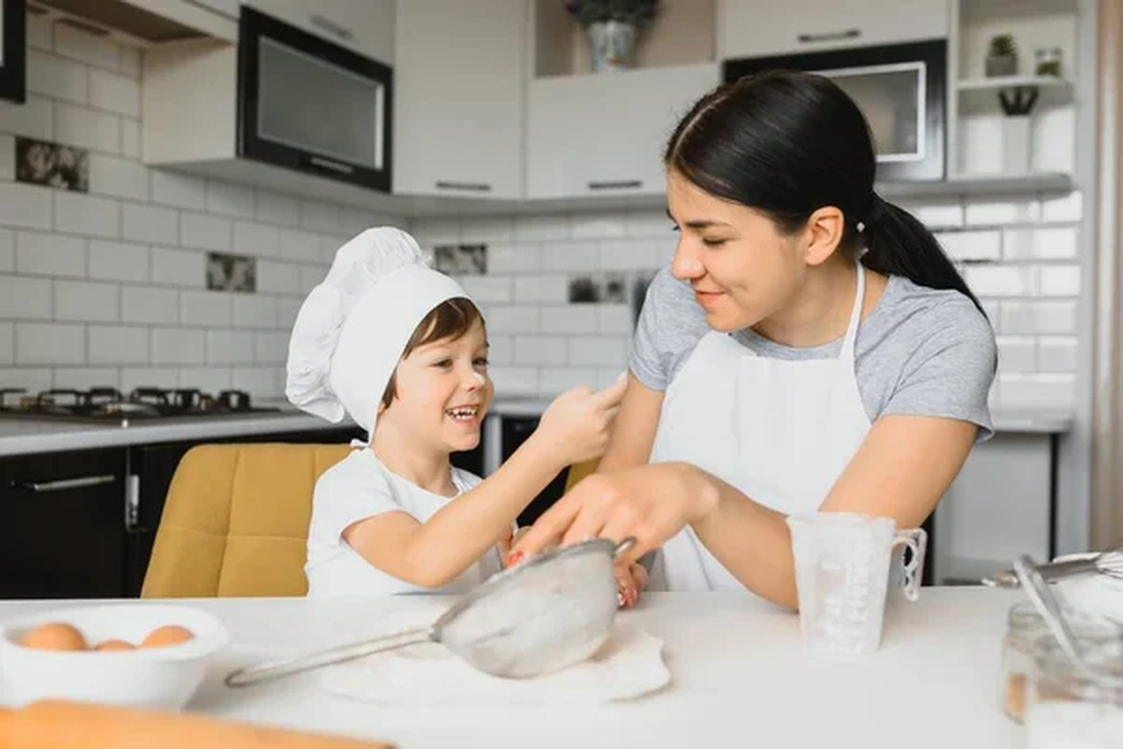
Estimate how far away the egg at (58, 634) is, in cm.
75.6
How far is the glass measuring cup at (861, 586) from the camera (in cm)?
100.8
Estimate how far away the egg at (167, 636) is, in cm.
79.1
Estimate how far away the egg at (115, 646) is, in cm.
77.5
